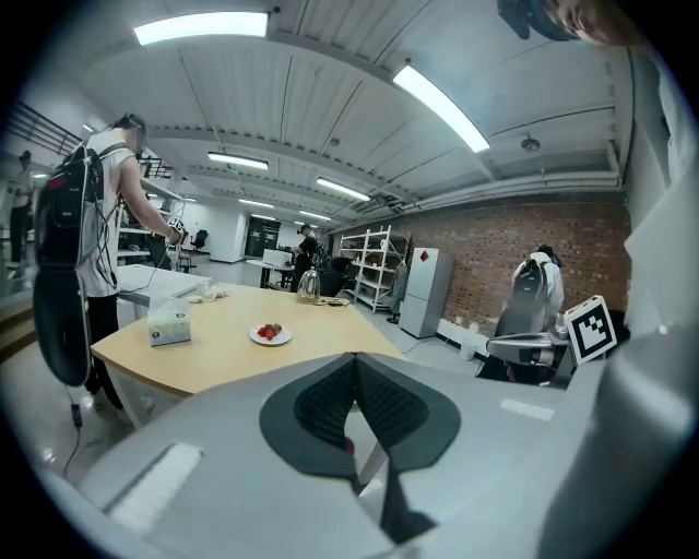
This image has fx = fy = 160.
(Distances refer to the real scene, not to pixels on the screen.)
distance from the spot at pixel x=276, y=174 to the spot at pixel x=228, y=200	2.5m
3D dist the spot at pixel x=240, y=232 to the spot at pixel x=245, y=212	0.7m
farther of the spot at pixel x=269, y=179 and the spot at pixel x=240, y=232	the spot at pixel x=240, y=232
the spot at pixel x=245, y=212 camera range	4.7m
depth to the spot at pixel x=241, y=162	2.3m
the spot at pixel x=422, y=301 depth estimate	2.5m
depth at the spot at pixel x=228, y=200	4.5m
